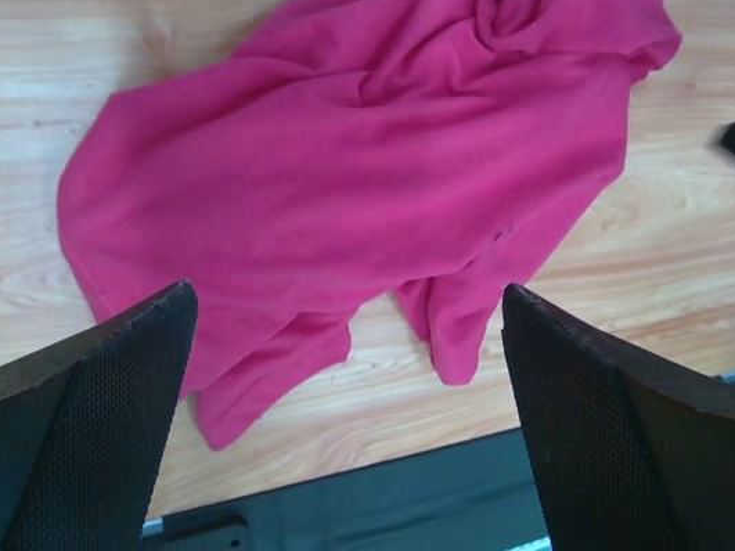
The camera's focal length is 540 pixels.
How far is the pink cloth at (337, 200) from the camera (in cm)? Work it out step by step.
Physical size ≈ 32.0 cm
Endpoints: (73, 270), (626, 124)
Size in pixels = √((626 − 73)² + (270 − 124)²) = 572 px
Depth = focal length × physical size / size in pixels = 540 × 32.0 / 572 = 30.2 cm
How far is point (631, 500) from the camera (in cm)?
8.0
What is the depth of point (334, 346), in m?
0.338
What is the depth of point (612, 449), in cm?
8.5
